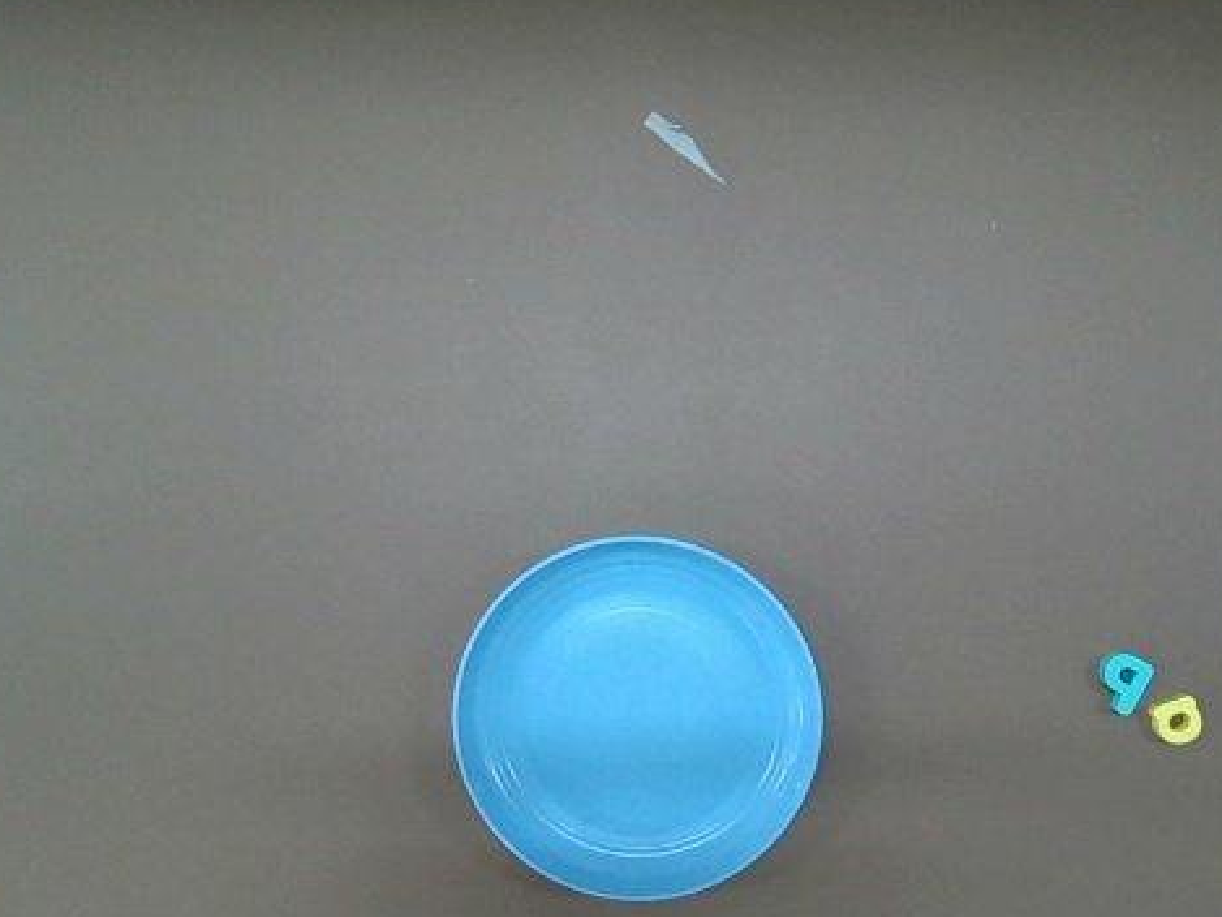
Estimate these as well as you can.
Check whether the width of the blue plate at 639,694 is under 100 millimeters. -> nope
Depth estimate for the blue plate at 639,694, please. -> approximately 558 millimeters
